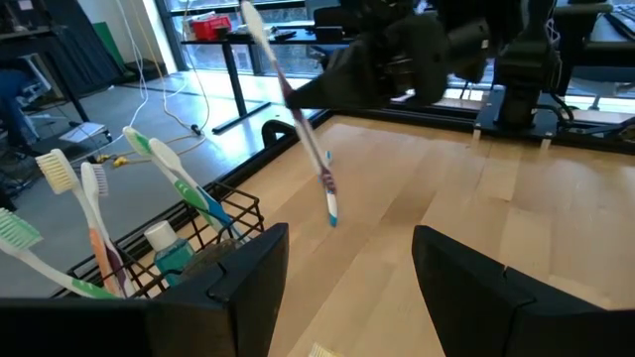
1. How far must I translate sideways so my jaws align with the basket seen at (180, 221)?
Left: 20.7 cm.
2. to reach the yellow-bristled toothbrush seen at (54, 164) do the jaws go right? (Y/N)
N.
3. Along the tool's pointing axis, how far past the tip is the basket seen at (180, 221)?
30.4 cm.
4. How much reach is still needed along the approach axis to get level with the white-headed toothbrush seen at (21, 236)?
7.8 cm.
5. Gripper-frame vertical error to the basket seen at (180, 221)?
Down: 15.0 cm.
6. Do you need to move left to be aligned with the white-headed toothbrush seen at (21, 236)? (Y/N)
Y.
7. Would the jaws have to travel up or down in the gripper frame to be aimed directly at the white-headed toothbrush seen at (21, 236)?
Down.
